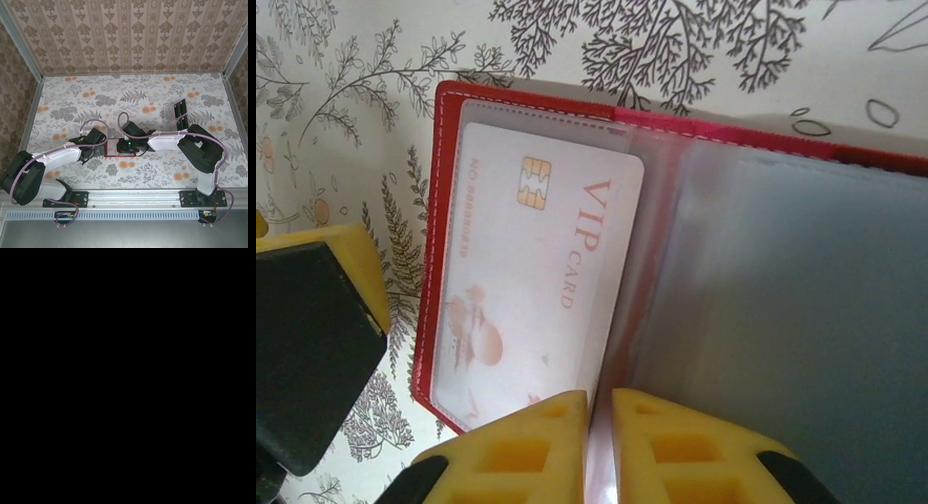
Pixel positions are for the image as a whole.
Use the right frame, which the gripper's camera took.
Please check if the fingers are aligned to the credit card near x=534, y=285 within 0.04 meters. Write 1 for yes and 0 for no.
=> 1
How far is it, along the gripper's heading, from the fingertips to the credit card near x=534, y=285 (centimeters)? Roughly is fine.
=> About 3 centimeters along the axis.
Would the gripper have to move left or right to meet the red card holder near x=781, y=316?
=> Hmm, right.
